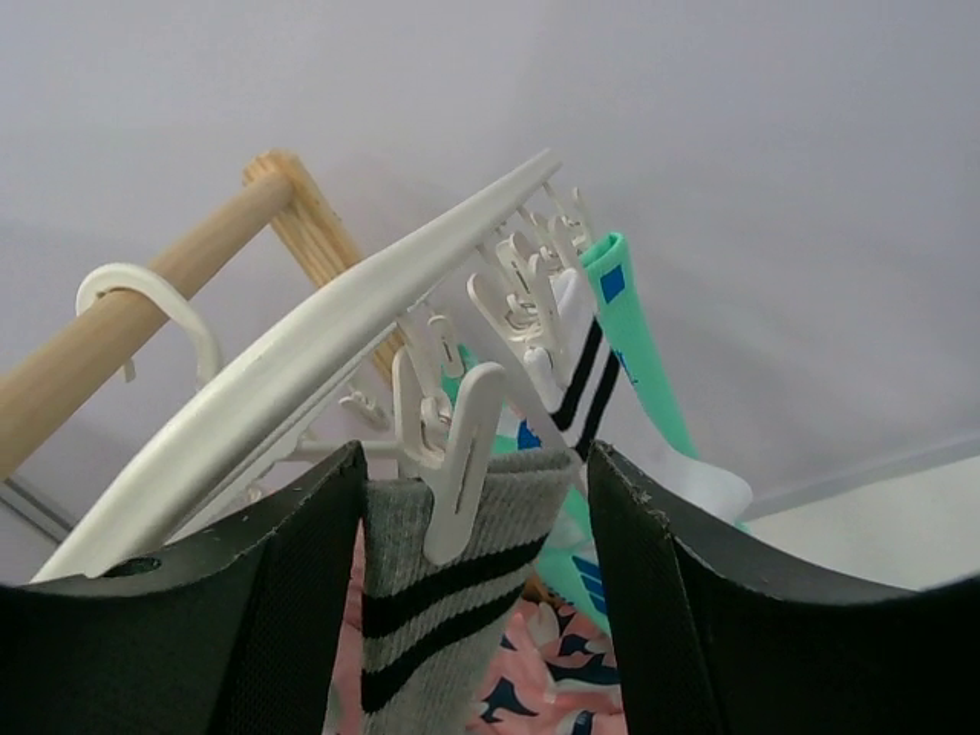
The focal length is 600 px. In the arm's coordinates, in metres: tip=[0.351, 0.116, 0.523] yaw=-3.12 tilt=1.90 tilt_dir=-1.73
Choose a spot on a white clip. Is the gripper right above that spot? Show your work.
White clip: pixel (460, 452)
Where the gripper would land: (474, 453)
Offset right in the image ≈ -0.001 m
Offset up in the image ≈ -0.006 m
Image right, in the arm's axes = (cos(yaw), sin(yaw)) = (cos(-3.12), sin(-3.12)) = (-1.000, -0.022)
Image up, in the arm's axes = (-sin(yaw), cos(yaw)) = (0.022, -1.000)
Move = offset right × image right + offset up × image up = -0.001 × (-1.000, -0.022) + (-0.006) × (0.022, -1.000) = (0.001, 0.006) m
New position = tip + move = (0.351, 0.116) + (0.001, 0.006) = (0.352, 0.122) m
Length of the move = √(0.001² + 0.006²) = 0.006 m
Lined up (within 0.02 m)? 0.006 < 0.02, so yes
